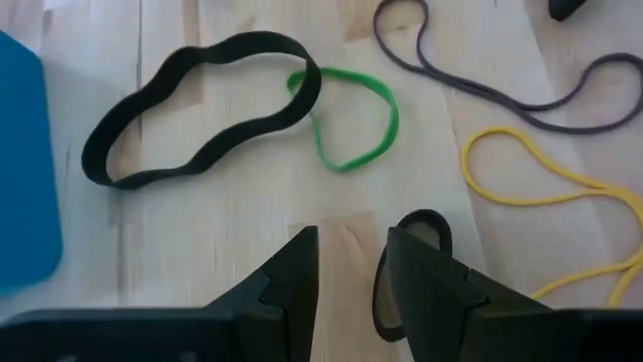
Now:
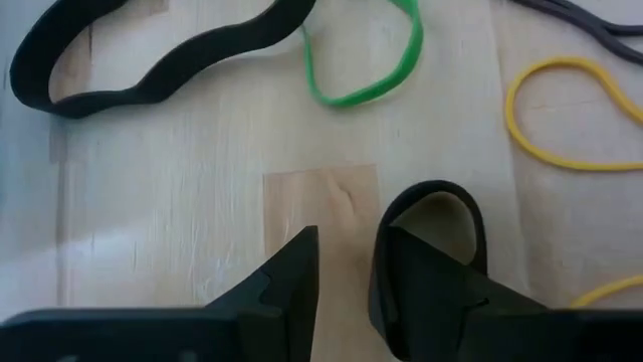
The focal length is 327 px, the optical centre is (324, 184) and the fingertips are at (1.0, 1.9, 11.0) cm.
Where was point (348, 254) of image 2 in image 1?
[356, 279]
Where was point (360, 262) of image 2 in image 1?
[367, 287]
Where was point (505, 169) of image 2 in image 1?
[467, 209]
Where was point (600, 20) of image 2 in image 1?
[515, 102]
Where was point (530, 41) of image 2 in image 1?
[474, 117]
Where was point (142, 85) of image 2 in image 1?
[189, 163]
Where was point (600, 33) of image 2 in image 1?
[518, 110]
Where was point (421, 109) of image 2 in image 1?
[403, 168]
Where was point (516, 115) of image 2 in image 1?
[470, 168]
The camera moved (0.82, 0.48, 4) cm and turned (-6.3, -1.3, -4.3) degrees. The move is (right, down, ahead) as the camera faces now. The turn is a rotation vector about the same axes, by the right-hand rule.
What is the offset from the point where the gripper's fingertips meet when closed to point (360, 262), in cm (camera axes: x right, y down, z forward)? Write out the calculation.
Match in image 1: (367, 287)
Lens distortion: small
With the camera's turn undone = (367, 287) rotated by (6.3, 1.3, 4.3) degrees = (367, 252)
Parallax in y = 252 - 262 = -10 px
Pixels from centre = 252 - 184 = 68 px
Depth = (focal length * move down - pixels from centre * move ahead) / parallax = (327 * 0.48 - 68 * 4) / (-10) = (156.96 - 272) / (-10) = -115.04 / (-10) = 11.5 cm
Right of the camera = (x - centre x) * depth / focal length = (360 - 324) * 11.5 / 327 = 1.3 cm
Down from the camera = (y - centre y) * depth / focal length = (262 - 184) * 11.5 / 327 = 2.7 cm
From the fingertips = (right, down, depth) - fingertips = (1.3, 2.7, 11.5) - (1.0, 1.9, 11.0) = (0.3, 0.8, 0.5) cm
Between the fingers? maybe
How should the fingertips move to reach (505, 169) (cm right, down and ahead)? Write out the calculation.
Match in image 1: (467, 209)
Lens distortion: small
With the camera's turn undone = (467, 209) rotated by (6.3, 1.3, 4.3) degrees = (474, 184)
Parallax in x = 474 - 505 = -31 px
Pixels from centre = 474 - 324 = 150 px
Depth = (focal length * move right - pixels from centre * move ahead) / parallax = (327 * 0.82 - 150 * 4) / (-31) = (268.14 - 600) / (-31) = -331.86 / (-31) = 10.7 cm
Right of the camera = (x - centre x) * depth / focal length = (505 - 324) * 10.7 / 327 = 5.9 cm
Down from the camera = (y - centre y) * depth / focal length = (169 - 184) * 10.7 / 327 = -0.5 cm
From the fingertips = (right, down, depth) - fingertips = (5.9, -0.5, 10.7) - (1.0, 1.9, 11.0) = (4.9, -2.4, -0.3) cm
Between the fingers? no
